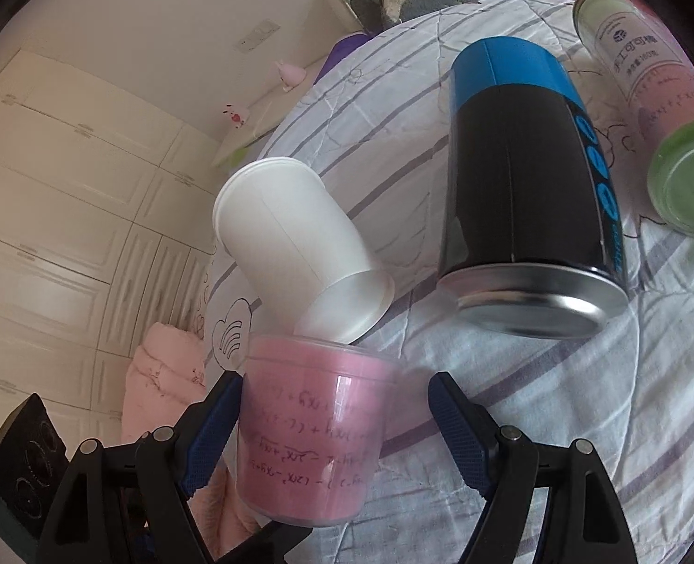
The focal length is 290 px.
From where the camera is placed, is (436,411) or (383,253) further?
(383,253)

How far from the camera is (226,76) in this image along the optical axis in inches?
45.75

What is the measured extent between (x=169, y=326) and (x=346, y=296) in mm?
1211

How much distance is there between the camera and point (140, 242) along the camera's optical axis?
4.637 ft

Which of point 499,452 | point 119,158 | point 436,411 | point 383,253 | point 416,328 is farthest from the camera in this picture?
point 119,158

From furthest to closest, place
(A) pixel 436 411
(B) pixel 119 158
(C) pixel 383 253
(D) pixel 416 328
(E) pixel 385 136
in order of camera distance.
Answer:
(B) pixel 119 158 > (E) pixel 385 136 > (C) pixel 383 253 > (D) pixel 416 328 > (A) pixel 436 411

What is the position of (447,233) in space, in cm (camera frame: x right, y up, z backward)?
(3.0, 1.5, -8.3)

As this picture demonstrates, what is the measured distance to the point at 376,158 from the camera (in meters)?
0.183

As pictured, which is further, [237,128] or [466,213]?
[237,128]

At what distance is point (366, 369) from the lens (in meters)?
0.090

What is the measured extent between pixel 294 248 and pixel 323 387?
57 mm

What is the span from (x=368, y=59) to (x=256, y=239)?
268mm

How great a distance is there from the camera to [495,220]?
6.4 centimetres

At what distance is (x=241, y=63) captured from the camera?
107.2 centimetres

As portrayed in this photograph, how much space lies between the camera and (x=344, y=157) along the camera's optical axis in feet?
0.677

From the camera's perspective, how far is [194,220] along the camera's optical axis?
5.537 ft

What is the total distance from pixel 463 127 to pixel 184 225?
75.78 inches

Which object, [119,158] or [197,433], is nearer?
[197,433]

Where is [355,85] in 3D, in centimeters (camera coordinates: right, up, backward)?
(1.1, 19.8, -24.1)

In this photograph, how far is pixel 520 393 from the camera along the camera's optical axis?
9.0 cm

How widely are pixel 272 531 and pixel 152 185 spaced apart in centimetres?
195.2

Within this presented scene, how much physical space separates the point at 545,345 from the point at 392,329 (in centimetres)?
7.2

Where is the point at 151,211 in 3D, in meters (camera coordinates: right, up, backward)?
(-1.211, 0.461, -1.454)
